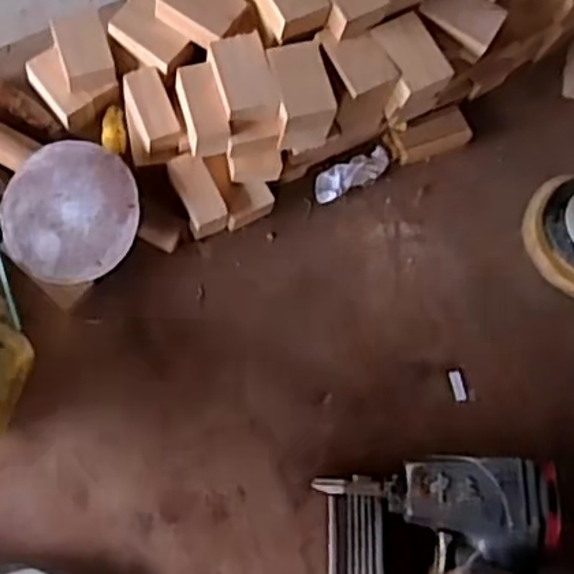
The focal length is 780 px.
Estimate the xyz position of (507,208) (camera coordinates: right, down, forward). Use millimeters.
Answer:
(190, -73, 725)

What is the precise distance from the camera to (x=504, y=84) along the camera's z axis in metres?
0.742

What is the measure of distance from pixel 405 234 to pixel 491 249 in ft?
0.255

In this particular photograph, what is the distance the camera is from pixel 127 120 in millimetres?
663

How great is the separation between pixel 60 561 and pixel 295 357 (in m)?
0.239

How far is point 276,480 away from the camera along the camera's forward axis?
0.627 m

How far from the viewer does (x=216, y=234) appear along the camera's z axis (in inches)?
26.13

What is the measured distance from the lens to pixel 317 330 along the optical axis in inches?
26.03

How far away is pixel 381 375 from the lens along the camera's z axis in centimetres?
66.1

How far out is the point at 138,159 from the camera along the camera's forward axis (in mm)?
656

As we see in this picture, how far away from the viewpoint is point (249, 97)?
598mm

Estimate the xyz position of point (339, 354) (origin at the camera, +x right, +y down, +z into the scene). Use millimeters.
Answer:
(39, 53, 658)

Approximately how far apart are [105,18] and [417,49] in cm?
25.7

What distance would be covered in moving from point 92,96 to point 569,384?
463 mm

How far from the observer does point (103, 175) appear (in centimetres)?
61.0

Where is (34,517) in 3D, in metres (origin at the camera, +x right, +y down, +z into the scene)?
(-0.194, 0.174, 0.591)
